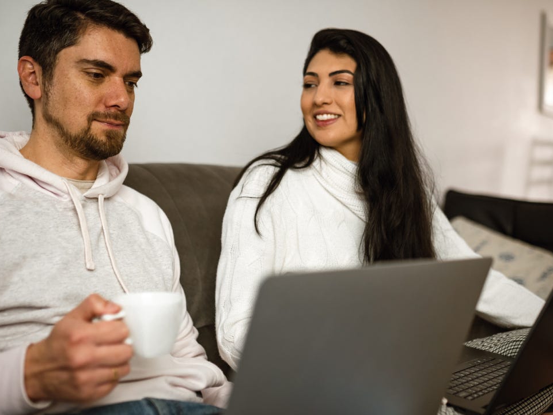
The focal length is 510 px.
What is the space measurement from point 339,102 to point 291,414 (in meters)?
1.01

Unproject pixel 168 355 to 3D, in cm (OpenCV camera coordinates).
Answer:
(-23, 31, 108)

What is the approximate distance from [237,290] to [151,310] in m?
0.56

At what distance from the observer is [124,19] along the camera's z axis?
1125 mm

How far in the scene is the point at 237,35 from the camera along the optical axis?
1.87m

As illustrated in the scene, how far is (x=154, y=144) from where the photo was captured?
1.70m

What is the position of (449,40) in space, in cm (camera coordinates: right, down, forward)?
(104, -100, 299)

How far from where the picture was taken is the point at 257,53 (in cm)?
194

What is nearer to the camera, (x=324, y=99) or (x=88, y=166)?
(x=88, y=166)

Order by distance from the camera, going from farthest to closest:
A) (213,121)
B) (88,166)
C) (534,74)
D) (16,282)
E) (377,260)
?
(534,74)
(213,121)
(377,260)
(88,166)
(16,282)

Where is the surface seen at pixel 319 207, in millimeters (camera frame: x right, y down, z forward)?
(123, 1, 1426)

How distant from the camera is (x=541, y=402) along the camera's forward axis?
3.29 feet

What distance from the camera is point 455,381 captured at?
40.6 inches

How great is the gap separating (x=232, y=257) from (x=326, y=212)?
0.34m

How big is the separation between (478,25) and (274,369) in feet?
10.7

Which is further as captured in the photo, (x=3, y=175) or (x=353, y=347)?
(x=3, y=175)

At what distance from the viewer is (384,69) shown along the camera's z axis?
1.45 m

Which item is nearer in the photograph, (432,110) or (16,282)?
(16,282)

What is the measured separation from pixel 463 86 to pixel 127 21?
2.54 metres

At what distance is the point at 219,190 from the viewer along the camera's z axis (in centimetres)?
155

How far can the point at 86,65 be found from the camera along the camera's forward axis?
109 cm

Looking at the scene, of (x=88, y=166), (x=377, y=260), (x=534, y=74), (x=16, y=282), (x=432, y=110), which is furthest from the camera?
(x=534, y=74)

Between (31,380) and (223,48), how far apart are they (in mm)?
1370
